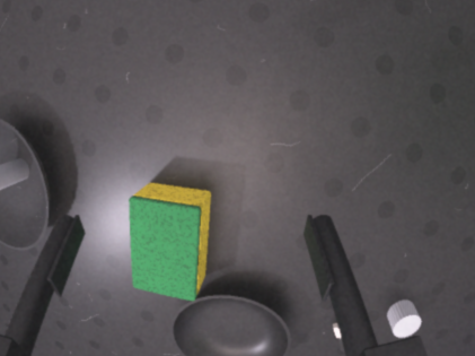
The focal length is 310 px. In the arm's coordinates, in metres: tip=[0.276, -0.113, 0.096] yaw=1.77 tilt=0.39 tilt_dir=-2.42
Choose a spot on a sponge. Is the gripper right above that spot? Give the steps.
Sponge: at (169, 240)
Spot straight below the gripper: (231, 160)
Offset right in the image: about -0.040 m
Offset up in the image: about -0.054 m
Image right, in the arm's axes = (cos(yaw), sin(yaw)) = (cos(1.77), sin(1.77)) = (-0.198, 0.980)
Image up, in the arm's axes = (-sin(yaw), cos(yaw)) = (-0.980, -0.198)
Move = offset right * image right + offset up * image up = -0.040 * (-0.198, 0.980) + (-0.054) * (-0.980, -0.198) = (0.061, -0.029) m
Goal = tip + move = (0.276, -0.113) + (0.061, -0.029) = (0.337, -0.142) m
Distance to move = sqrt(0.061^2 + (-0.029)^2) = 0.068 m
Lined up (within 0.02 m)? 0.068 >= 0.02, so no
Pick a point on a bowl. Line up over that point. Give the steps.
Bowl: at (230, 335)
Spot straight below the gripper: (231, 160)
Offset right in the image: about 0.003 m
Offset up in the image: about -0.183 m
Image right, in the arm's axes = (cos(yaw), sin(yaw)) = (cos(1.77), sin(1.77)) = (-0.198, 0.980)
Image up, in the arm's axes = (-sin(yaw), cos(yaw)) = (-0.980, -0.198)
Move = offset right * image right + offset up * image up = 0.003 * (-0.198, 0.980) + (-0.183) * (-0.980, -0.198) = (0.179, 0.039) m
Goal = tip + move = (0.276, -0.113) + (0.179, 0.039) = (0.455, -0.074) m
Distance to move = sqrt(0.179^2 + 0.039^2) = 0.183 m
Lined up to begin with (within 0.02 m)? 0.183 >= 0.02, so no
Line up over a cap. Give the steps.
Cap: at (404, 319)
Spot straight below the gripper: (231, 160)
Offset right in the image: about 0.167 m
Offset up in the image: about -0.139 m
Image right, in the arm's axes = (cos(yaw), sin(yaw)) = (cos(1.77), sin(1.77)) = (-0.198, 0.980)
Image up, in the arm's axes = (-sin(yaw), cos(yaw)) = (-0.980, -0.198)
Move = offset right * image right + offset up * image up = 0.167 * (-0.198, 0.980) + (-0.139) * (-0.980, -0.198) = (0.103, 0.191) m
Goal = tip + move = (0.276, -0.113) + (0.103, 0.191) = (0.379, 0.078) m
Distance to move = sqrt(0.103^2 + 0.191^2) = 0.217 m
Lined up to begin with (within 0.02 m)? 0.217 >= 0.02, so no
